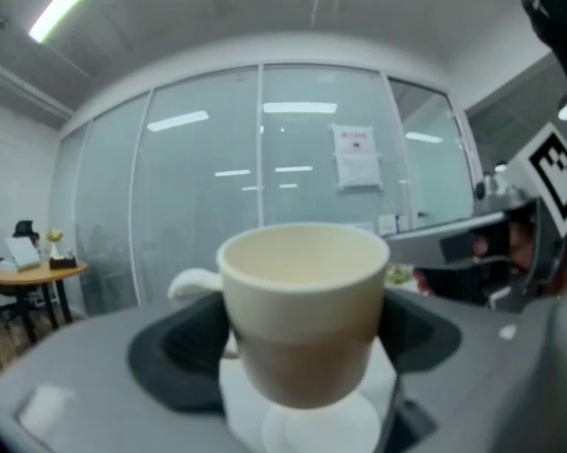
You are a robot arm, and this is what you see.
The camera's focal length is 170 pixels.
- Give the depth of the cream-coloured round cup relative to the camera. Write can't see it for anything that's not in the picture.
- 48 millimeters.
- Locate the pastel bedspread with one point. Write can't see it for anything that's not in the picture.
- can't see it
